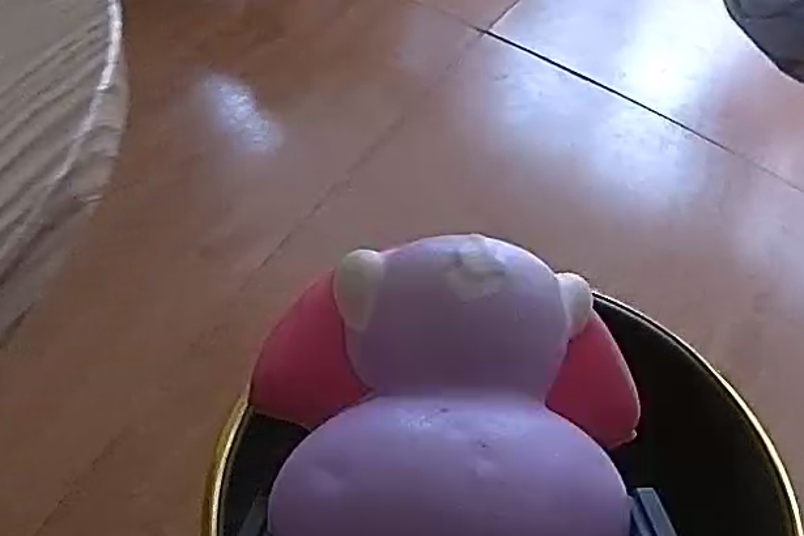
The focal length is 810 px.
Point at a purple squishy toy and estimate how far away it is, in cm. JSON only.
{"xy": [446, 517], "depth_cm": 9.9}
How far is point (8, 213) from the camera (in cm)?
11.1
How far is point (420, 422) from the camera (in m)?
0.106
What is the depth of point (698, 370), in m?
0.357
